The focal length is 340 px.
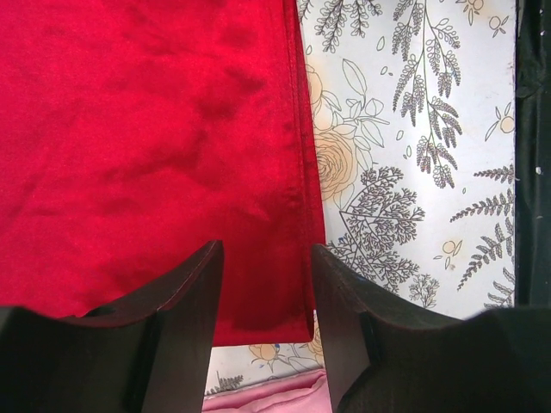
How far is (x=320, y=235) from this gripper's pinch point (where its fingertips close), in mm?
52

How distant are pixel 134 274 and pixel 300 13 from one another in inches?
6.52

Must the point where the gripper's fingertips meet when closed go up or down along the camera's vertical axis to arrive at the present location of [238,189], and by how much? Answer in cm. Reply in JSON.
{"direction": "up", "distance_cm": 2.9}

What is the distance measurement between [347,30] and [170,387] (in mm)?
173

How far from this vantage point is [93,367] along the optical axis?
0.048 metres

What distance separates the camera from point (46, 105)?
176mm

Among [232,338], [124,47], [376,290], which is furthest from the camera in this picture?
[232,338]

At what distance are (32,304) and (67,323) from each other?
0.197 metres

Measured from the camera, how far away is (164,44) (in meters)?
0.169

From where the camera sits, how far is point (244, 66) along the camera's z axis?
6.75 inches

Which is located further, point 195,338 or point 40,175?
point 40,175

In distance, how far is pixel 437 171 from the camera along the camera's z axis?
0.608 feet

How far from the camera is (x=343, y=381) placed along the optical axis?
0.267ft

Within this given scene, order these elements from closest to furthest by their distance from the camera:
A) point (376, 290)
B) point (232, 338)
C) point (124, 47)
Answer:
point (376, 290)
point (124, 47)
point (232, 338)

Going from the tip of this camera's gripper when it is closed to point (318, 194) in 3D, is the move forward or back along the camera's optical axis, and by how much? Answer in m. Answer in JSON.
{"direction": "forward", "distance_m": 0.037}

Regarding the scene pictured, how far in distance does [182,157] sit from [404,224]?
5.09 inches

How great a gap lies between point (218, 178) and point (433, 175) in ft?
0.389

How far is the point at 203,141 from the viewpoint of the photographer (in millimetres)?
180

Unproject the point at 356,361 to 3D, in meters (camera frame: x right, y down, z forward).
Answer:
(0.018, 0.032, 0.070)

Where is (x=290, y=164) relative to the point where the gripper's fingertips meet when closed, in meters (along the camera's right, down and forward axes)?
(0.013, -0.042, 0.032)

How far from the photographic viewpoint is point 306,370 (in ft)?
0.695

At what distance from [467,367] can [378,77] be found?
16.6cm

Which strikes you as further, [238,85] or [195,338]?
[238,85]

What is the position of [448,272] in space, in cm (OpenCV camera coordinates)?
(10.6, 3.7, 19.8)

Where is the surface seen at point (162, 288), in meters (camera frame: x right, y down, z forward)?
(-0.029, 0.021, 0.091)

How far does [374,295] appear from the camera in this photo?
8.7 cm
